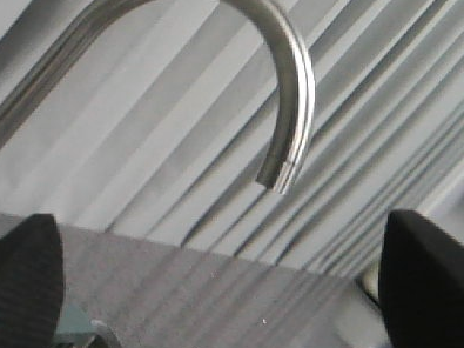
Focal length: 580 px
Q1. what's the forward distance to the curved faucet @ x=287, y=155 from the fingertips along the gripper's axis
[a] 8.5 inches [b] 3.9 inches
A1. a

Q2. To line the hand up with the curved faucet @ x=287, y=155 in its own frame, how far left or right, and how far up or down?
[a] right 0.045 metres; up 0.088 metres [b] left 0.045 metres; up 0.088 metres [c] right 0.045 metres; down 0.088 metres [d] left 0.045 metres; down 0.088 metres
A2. c

